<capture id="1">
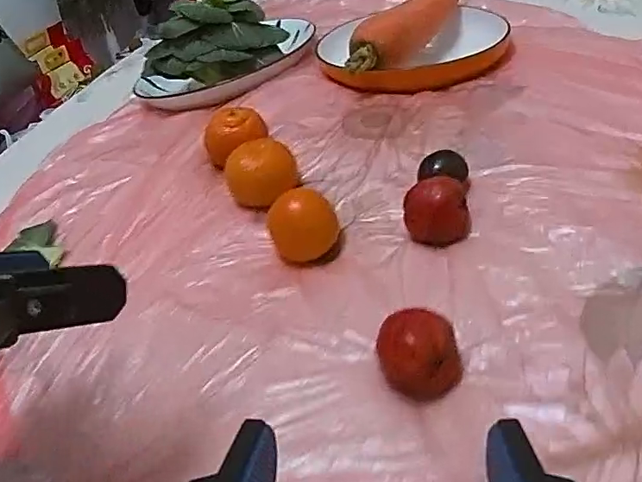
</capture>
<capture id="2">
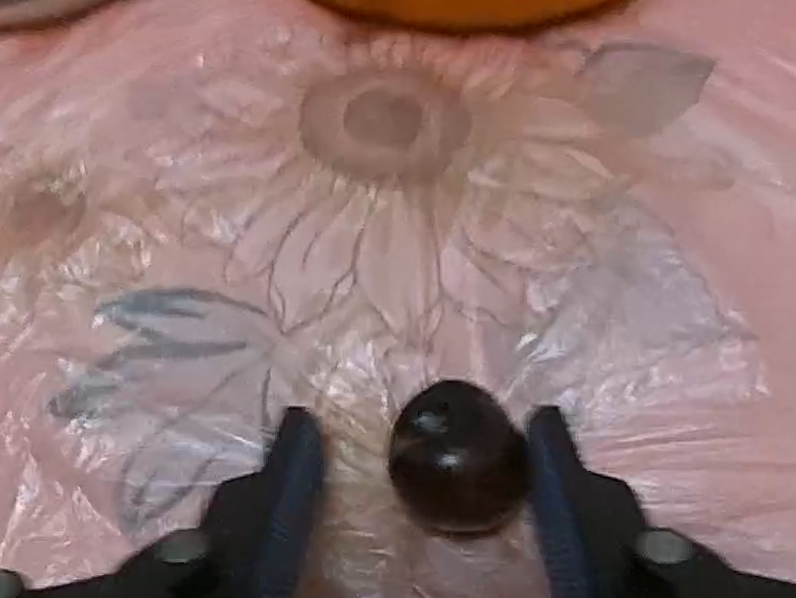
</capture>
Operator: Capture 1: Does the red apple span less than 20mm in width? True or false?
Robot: false
